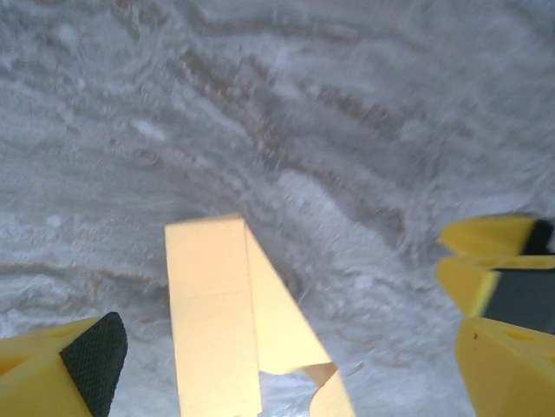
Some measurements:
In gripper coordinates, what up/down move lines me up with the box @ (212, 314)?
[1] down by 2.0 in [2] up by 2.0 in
1
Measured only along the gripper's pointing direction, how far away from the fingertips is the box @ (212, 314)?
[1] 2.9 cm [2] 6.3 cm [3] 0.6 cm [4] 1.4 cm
2
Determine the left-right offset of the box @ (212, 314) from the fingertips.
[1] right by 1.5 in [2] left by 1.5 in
2
